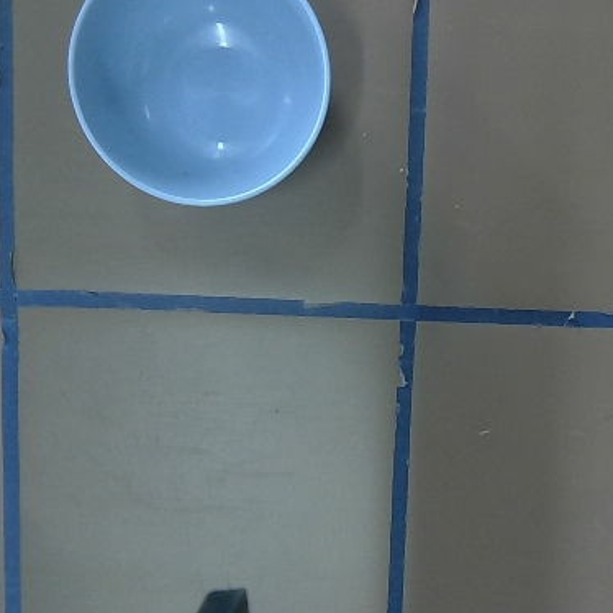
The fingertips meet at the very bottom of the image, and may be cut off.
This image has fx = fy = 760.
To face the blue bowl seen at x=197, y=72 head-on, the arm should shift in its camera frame up.
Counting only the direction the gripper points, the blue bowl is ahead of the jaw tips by 0.300 metres.
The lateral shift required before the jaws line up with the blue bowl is 0.142 metres left.
